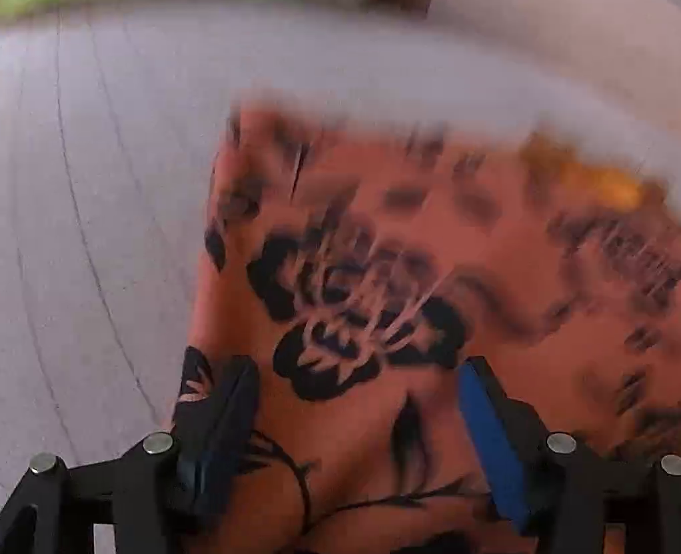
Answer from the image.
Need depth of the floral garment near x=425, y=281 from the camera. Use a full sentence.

In camera coordinates, the floral garment near x=425, y=281 has a depth of 146 mm.

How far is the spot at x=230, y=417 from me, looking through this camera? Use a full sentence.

The distance between the lens and the spot at x=230, y=417 is 87 mm.

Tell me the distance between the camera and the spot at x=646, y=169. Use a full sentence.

The spot at x=646, y=169 has a depth from the camera of 308 mm.

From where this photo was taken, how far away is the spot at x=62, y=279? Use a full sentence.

The spot at x=62, y=279 appears at a camera distance of 141 mm.

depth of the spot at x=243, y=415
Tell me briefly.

The spot at x=243, y=415 is at a depth of 95 mm.

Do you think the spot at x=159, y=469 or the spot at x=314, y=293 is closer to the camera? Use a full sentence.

Measured from the camera, the closer of the spot at x=159, y=469 and the spot at x=314, y=293 is the spot at x=159, y=469.

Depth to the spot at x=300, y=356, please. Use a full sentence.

Seen from the camera, the spot at x=300, y=356 lies at a depth of 122 mm.

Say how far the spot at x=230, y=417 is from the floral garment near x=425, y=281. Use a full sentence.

In the real scene, the spot at x=230, y=417 and the floral garment near x=425, y=281 are separated by 86 mm, point to point.

